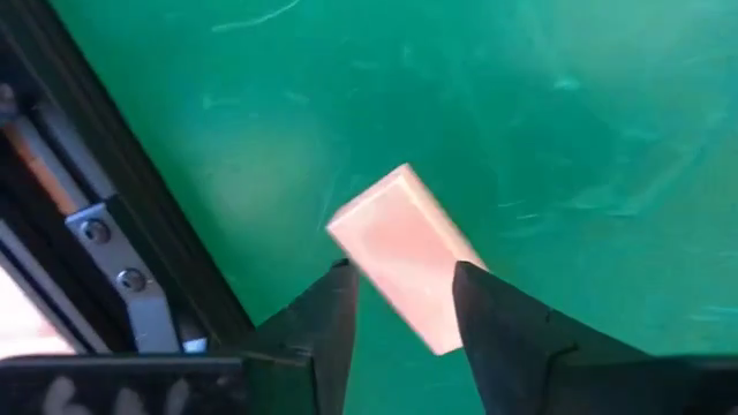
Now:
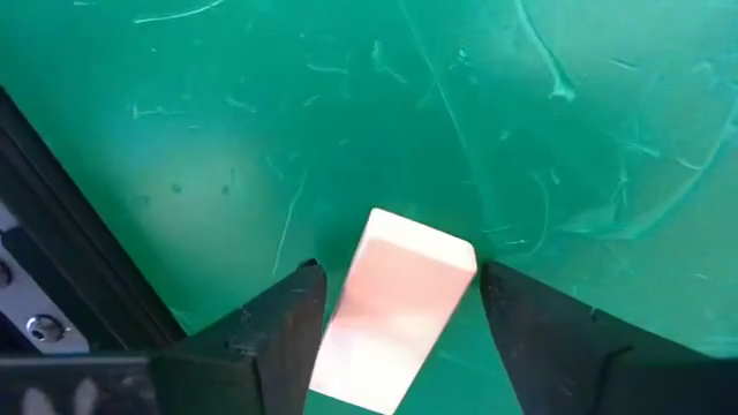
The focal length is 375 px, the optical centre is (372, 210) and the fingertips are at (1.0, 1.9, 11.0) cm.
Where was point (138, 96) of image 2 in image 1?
[211, 90]
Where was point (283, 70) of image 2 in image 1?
[329, 68]
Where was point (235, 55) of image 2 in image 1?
[291, 56]
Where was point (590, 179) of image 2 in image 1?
[593, 160]
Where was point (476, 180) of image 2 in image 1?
[491, 161]
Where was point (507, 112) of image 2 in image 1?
[518, 101]
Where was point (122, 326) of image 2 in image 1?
[189, 283]
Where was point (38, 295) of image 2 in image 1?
[129, 252]
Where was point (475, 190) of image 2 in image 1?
[491, 170]
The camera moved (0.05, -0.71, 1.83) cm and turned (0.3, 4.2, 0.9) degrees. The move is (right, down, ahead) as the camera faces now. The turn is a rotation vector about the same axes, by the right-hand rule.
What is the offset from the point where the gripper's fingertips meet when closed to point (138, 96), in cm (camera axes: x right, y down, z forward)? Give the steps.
Match in image 1: (211, 90)
Lens distortion: small
With the camera's turn undone = (211, 90) rotated by (-0.3, -4.2, -0.9) degrees = (176, 91)
Shift in x = 176 - 138 = 38 px
Pixels from centre = 176 - 372 = -196 px
Depth = (focal length × move right - pixels from centre × move ahead) / shift = (375 × 0.05 - (-196) × 1.83) / 38 = (18.75 - (-358.68)) / 38 = 377.43 / 38 = 9.9 cm
Right of the camera = (x - centre x) × depth / focal length = (138 - 372) × 9.9 / 375 = -6.2 cm
Down from the camera = (y - centre y) × depth / focal length = (96 - 210) × 9.9 / 375 = -3.0 cm
From the fingertips = (right, down, depth) - fingertips = (-6.2, -3.0, 9.9) - (1.0, 1.9, 11.0) = (-7.2, -4.9, -1.1) cm
Between the fingers? no
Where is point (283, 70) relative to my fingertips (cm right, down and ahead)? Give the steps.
Match in image 1: (329, 68)
Lens distortion: small
With the camera's turn undone = (329, 68) rotated by (-0.3, -4.2, -0.9) degrees = (299, 70)
Shift in x = 299 - 283 = 16 px
Pixels from centre = 299 - 372 = -73 px
Depth = (focal length × move right - pixels from centre × move ahead) / shift = (375 × 0.05 - (-73) × 1.83) / 16 = (18.75 - (-133.59)) / 16 = 152.34 / 16 = 9.5 cm
Right of the camera = (x - centre x) × depth / focal length = (283 - 372) × 9.5 / 375 = -2.3 cm
Down from the camera = (y - centre y) × depth / focal length = (70 - 210) × 9.5 / 375 = -3.5 cm
From the fingertips = (right, down, depth) - fingertips = (-2.3, -3.5, 9.5) - (1.0, 1.9, 11.0) = (-3.3, -5.4, -1.5) cm
Between the fingers? no
